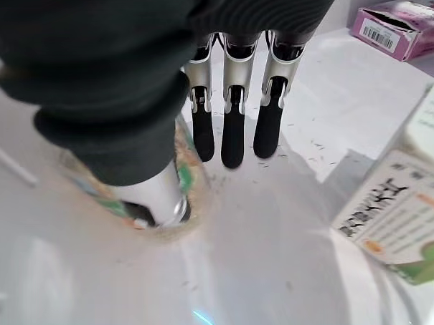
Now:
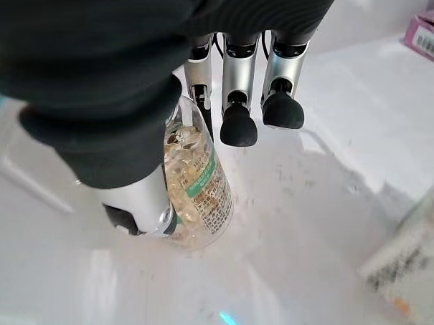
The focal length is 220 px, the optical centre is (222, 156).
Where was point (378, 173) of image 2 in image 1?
[340, 143]
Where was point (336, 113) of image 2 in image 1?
[300, 94]
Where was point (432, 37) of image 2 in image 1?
[376, 27]
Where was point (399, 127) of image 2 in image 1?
[354, 104]
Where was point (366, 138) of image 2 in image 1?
[328, 114]
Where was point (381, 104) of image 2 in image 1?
[338, 85]
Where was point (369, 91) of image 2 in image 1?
[326, 75]
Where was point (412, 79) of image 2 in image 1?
[362, 64]
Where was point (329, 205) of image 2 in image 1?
[301, 173]
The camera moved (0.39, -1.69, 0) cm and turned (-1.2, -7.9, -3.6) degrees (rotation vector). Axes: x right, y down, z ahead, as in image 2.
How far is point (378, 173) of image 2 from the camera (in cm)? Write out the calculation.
Same point in image 1: (340, 143)
Lens distortion: small
With the camera's turn undone = (340, 143) rotated by (1.2, 7.9, 3.6) degrees = (383, 146)
Parallax in y = 146 - 173 = -27 px
Pixels from centre = 146 - 156 = -10 px
Depth = (focal length · move down - pixels from centre · move ahead) / parallax = (220 · (-1.69) - (-10) · 0) / (-27) = (-371.8 - 0) / (-27) = -371.8 / (-27) = 13.8 cm
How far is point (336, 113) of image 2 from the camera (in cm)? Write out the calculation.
Same point in image 1: (300, 94)
Lens distortion: small
With the camera's turn undone = (300, 94) rotated by (1.2, 7.9, 3.6) degrees = (341, 91)
Parallax in y = 91 - 113 = -22 px
Pixels from centre = 91 - 156 = -65 px
Depth = (focal length · move down - pixels from centre · move ahead) / parallax = (220 · (-1.69) - (-65) · 0) / (-22) = (-371.8 - 0) / (-22) = -371.8 / (-22) = 16.9 cm
